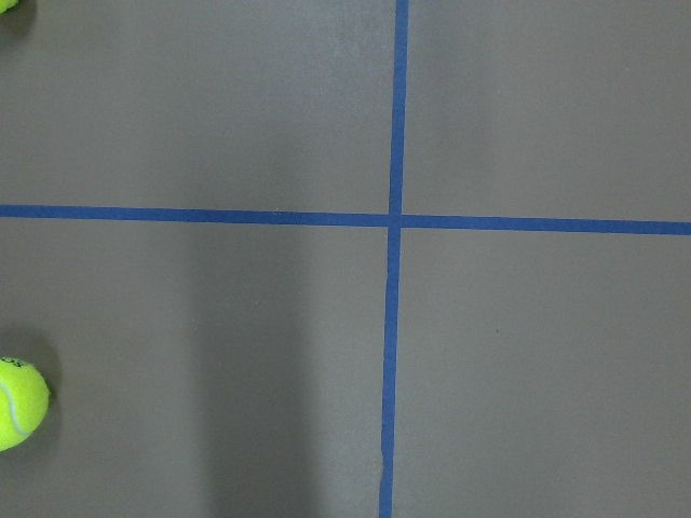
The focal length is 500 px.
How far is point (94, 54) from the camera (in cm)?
40.2
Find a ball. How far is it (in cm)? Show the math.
Location: (25, 391)
Opposite edges: (24, 362), (24, 439)
Size in pixels = 439 − 362 = 77 px
True size ≈ 5.6 cm
Depth = focal length × true size ÷ size in pixels = 500 × 5.6 ÷ 77 = 36.4 cm
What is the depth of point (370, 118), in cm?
39.6
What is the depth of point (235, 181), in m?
0.399
